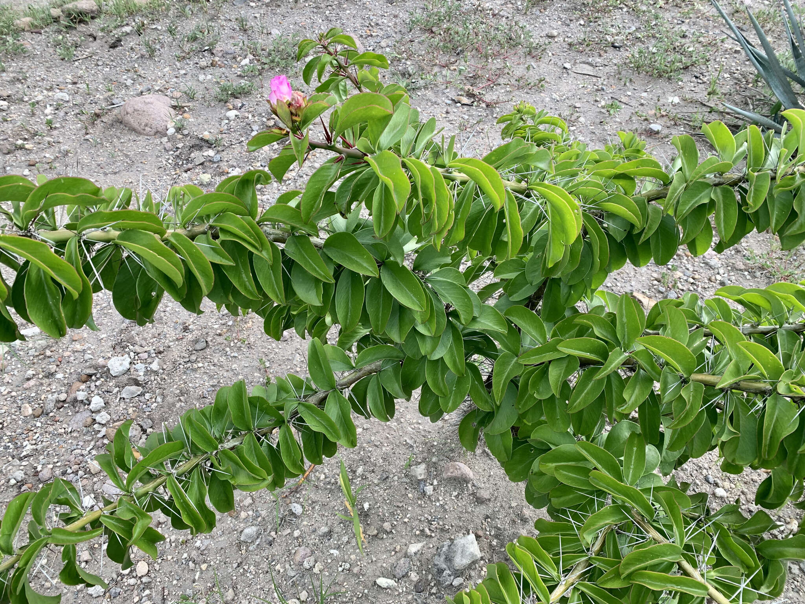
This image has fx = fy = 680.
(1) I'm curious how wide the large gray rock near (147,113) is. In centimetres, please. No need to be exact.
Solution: approximately 17 centimetres
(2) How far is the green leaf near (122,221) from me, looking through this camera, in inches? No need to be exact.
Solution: approximately 24 inches
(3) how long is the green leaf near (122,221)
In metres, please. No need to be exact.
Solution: approximately 0.08 metres
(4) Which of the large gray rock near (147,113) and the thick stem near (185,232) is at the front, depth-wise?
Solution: the thick stem
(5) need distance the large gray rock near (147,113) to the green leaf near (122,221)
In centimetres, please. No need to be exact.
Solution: approximately 174 centimetres
